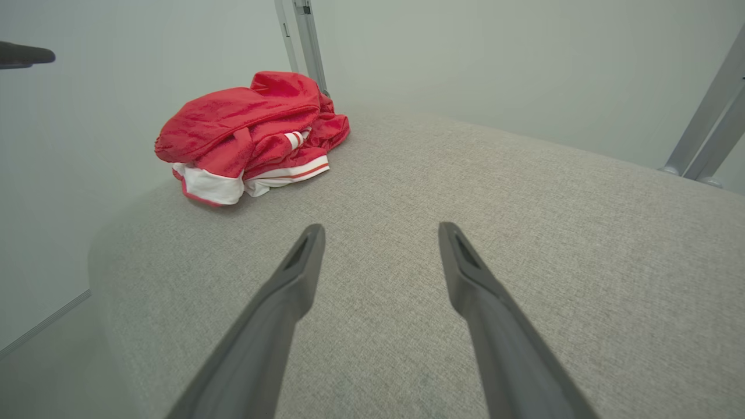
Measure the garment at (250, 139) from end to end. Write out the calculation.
Actual size ≈ 22.5 cm
Edge pixels: (173, 172), (332, 105)
Size in pixels = sqrt((332 - 173)^2 + (172 - 105)^2) = 173 px
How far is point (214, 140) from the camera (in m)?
0.328
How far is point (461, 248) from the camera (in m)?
0.094
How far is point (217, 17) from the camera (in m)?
0.681
